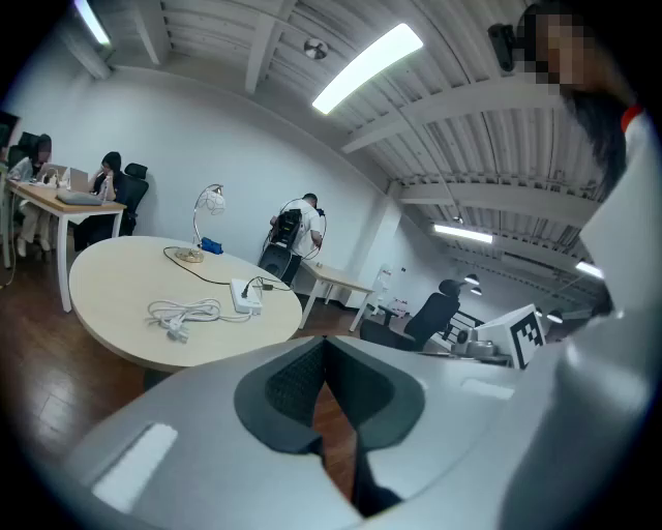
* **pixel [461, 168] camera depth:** 172 cm.
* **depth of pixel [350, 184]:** 246 cm.
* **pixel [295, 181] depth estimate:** 196 cm.
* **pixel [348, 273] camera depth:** 297 cm.
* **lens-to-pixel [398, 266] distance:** 397 cm.
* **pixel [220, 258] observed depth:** 81 cm.
